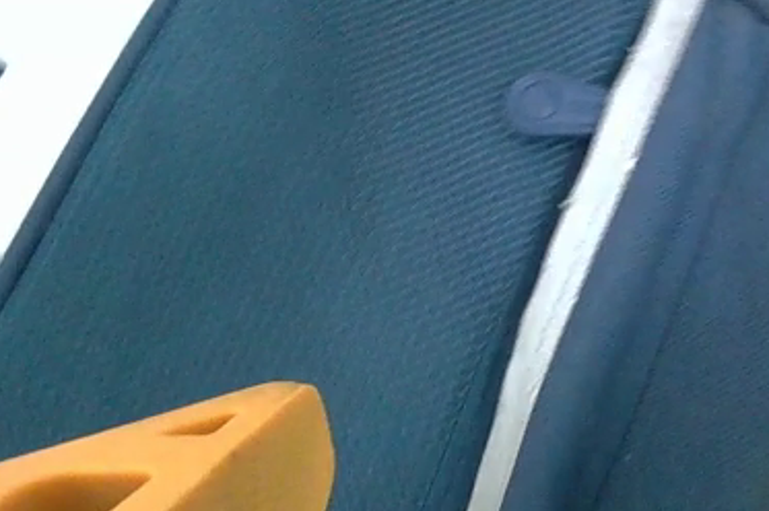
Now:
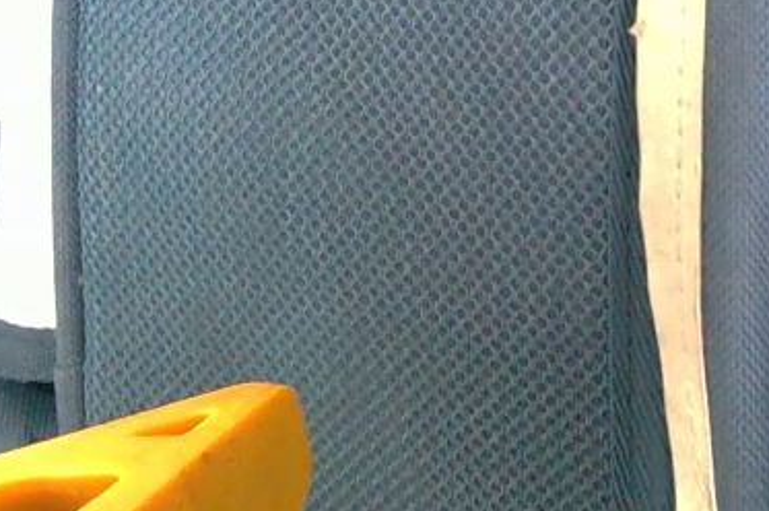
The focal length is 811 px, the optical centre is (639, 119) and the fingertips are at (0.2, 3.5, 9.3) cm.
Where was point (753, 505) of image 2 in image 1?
out of view
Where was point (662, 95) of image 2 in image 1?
[565, 252]
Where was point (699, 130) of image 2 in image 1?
[580, 282]
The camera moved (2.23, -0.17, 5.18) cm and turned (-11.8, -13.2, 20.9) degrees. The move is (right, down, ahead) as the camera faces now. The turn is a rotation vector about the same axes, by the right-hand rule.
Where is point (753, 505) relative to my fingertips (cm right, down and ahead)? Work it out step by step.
In image 1: out of view, so can't triangulate
Depth by eye ≈ 10.0 cm
Right of the camera = (x - centre x) * depth / focal length = (753 - 639) * 10.0 / 811 = 1.4 cm
Down from the camera = (y - centre y) * depth / focal length = (505 - 119) * 10.0 / 811 = 4.8 cm
Offset = (right, down, depth) - fingertips = (1.4, 4.8, 10.0) - (0.2, 3.5, 9.3) = (1.2, 1.3, 0.7) cm
Would closing now pinch that exact spot? maybe
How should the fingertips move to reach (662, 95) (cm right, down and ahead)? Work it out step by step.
In image 1: (565, 252)
Lens distortion: small
With the camera's turn undone = (565, 252) rotated by (11.8, 13.2, -20.9) degrees = (771, 71)
Parallax in x = 771 - 662 = 109 px
Pixels from centre = 771 - 639 = 132 px
Depth = (focal length * move right - pixels from centre * move ahead) / parallax = (811 * 2.23 - 132 * 5.18) / 109 = (1808.53 - 683.76) / 109 = 1124.77 / 109 = 10.3 cm
Right of the camera = (x - centre x) * depth / focal length = (662 - 639) * 10.3 / 811 = 0.3 cm
Down from the camera = (y - centre y) * depth / focal length = (95 - 119) * 10.3 / 811 = -0.3 cm
Offset = (right, down, depth) - fingertips = (0.3, -0.3, 10.3) - (0.2, 3.5, 9.3) = (0.1, -3.8, 1.0) cm
Would closing now pinch that exact spot? no
